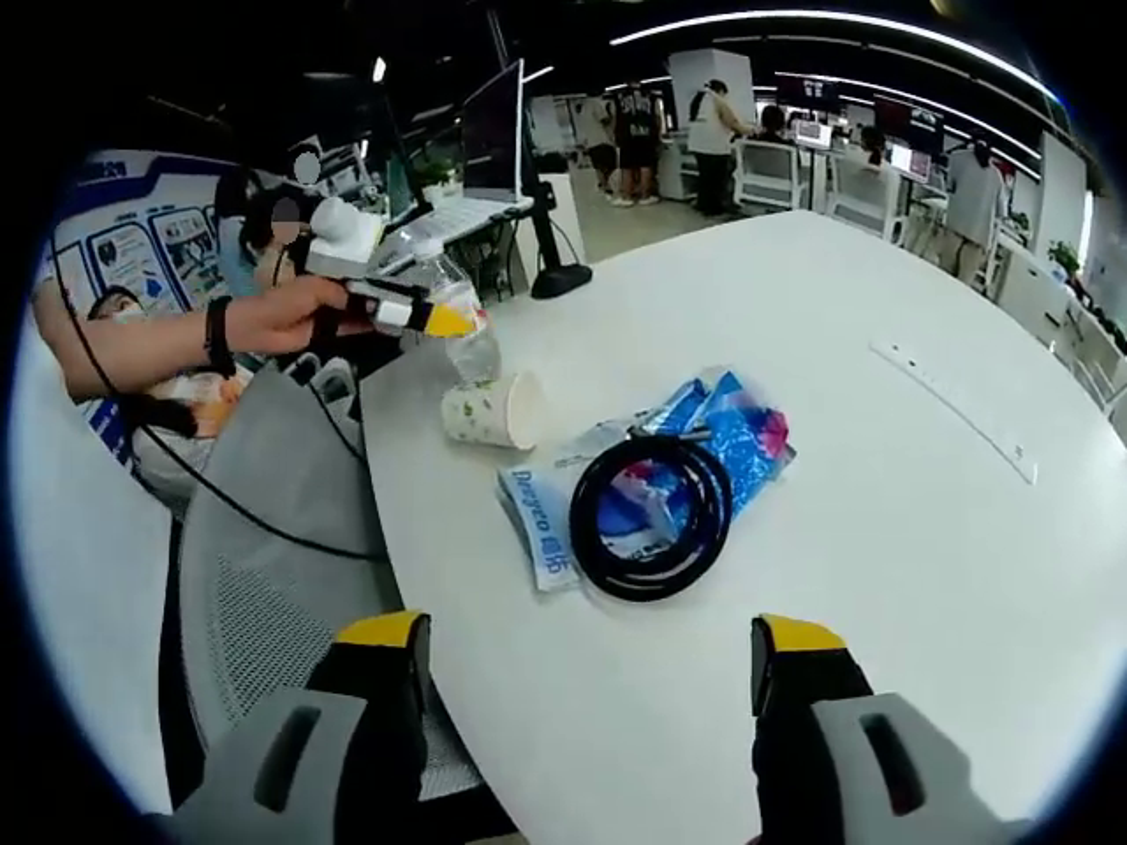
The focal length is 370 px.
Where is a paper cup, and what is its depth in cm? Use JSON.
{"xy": [499, 412], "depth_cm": 30.1}
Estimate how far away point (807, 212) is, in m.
0.75
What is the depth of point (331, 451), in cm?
35.3
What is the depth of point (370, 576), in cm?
29.1
